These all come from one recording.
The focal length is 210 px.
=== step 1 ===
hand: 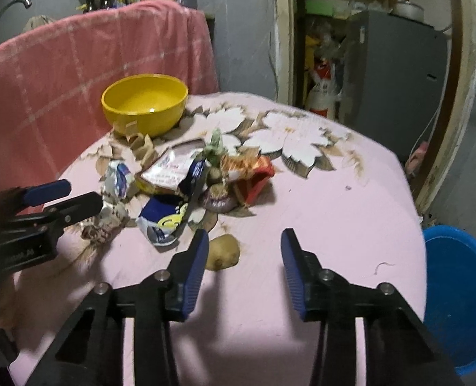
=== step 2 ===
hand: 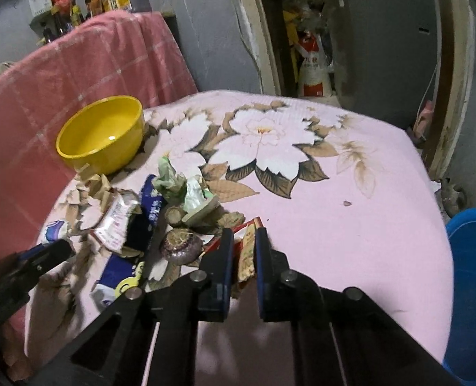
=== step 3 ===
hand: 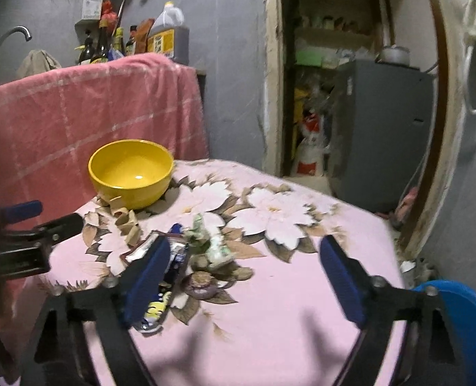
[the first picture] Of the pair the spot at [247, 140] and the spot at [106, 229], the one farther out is the spot at [247, 140].
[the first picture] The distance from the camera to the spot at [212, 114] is 0.318 m.
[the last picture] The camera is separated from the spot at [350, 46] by 1.345 m.
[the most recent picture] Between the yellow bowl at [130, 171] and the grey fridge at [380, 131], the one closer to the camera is the yellow bowl.
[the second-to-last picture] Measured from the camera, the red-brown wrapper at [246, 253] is 0.110 m away.
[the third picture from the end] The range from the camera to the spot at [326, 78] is 1.245 m.
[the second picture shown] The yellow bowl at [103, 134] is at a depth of 0.284 m.
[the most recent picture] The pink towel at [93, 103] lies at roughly 0.271 m from the camera.
